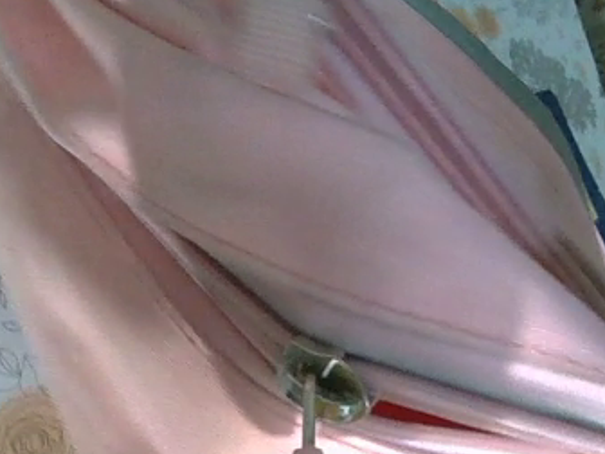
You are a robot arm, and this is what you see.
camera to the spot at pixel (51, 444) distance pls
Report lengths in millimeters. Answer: 271 mm
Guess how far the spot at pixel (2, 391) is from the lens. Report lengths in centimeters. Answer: 26.6 cm
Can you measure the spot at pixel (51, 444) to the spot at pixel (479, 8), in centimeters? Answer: 48.7 cm
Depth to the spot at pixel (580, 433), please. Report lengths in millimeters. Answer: 110 mm
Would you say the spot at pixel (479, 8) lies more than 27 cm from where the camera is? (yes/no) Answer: yes
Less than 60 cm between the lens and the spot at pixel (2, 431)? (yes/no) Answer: yes
